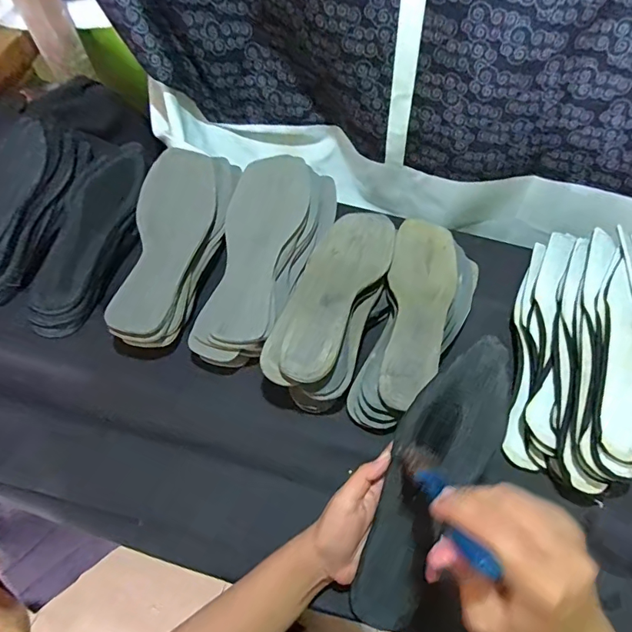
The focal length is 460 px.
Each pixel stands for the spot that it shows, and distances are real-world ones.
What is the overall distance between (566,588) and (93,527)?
45.8cm

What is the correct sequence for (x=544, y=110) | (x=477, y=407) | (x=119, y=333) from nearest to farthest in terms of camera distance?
(x=477, y=407), (x=119, y=333), (x=544, y=110)

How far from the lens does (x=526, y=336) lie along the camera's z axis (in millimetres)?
504

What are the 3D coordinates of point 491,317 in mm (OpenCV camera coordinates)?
(219, 4, 553)

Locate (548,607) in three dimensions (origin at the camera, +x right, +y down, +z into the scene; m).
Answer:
(0.111, 0.139, 0.201)

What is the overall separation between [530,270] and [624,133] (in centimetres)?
27.8

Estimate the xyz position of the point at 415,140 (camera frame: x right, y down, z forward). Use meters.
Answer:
(0.154, -0.260, 0.701)

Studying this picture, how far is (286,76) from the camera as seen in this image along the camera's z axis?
76.1cm

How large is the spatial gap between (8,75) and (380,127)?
2.044ft

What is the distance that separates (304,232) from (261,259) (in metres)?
0.071

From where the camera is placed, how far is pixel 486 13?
1.797 ft

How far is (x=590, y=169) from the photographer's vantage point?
2.256ft

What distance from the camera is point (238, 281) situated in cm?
51.9

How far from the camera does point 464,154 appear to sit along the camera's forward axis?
2.253ft

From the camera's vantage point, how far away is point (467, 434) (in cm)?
35.9

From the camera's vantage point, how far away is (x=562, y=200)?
0.760 m

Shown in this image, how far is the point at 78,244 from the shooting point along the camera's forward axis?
22.78 inches

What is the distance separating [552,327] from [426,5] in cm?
41.2

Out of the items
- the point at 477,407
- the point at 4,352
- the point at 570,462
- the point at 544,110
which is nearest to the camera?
the point at 477,407

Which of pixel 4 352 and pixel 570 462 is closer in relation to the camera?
pixel 570 462

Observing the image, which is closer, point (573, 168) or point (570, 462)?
point (570, 462)

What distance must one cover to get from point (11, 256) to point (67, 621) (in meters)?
0.984

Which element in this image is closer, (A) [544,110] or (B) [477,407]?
(B) [477,407]
